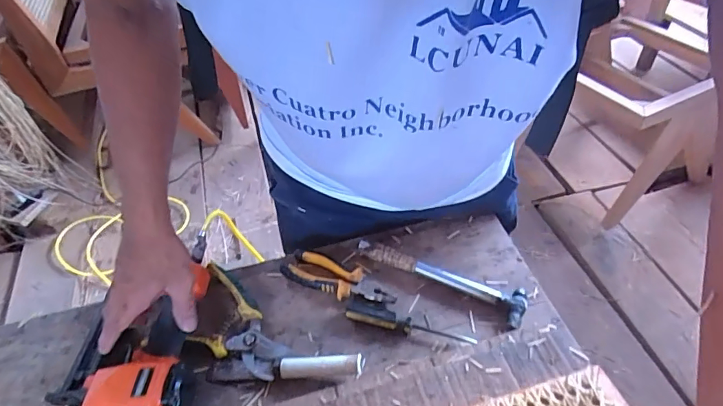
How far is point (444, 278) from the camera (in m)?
0.629
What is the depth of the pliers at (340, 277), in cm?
64.0
